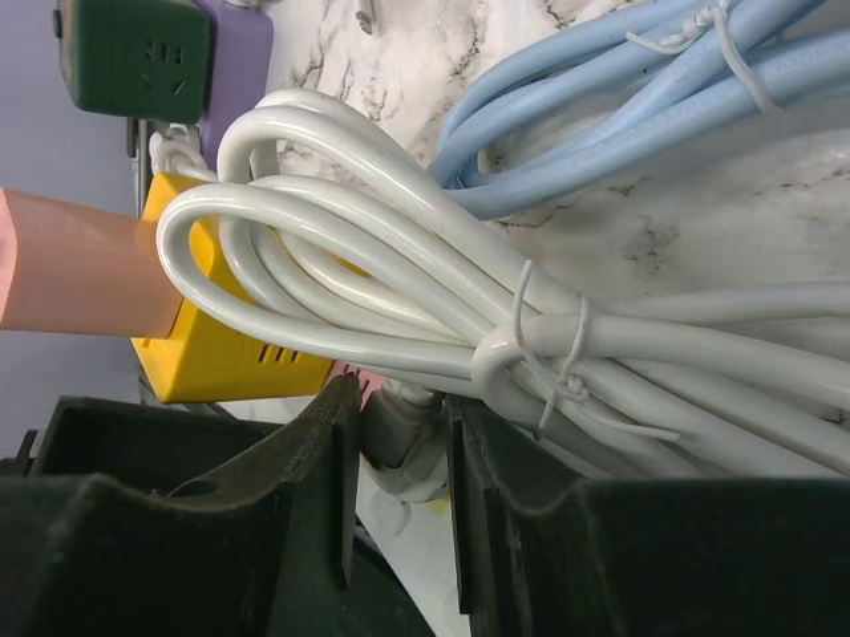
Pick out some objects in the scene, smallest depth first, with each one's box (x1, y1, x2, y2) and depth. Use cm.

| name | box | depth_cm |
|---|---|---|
| light blue cable bundle | [429, 0, 850, 219] | 8.4 |
| white cable bundle | [158, 89, 850, 478] | 10.2 |
| pink plastic block | [0, 188, 182, 337] | 13.2 |
| yellow plastic box | [131, 174, 332, 402] | 16.0 |
| green plastic box | [53, 0, 211, 123] | 24.0 |
| purple plastic box | [194, 0, 274, 169] | 27.1 |

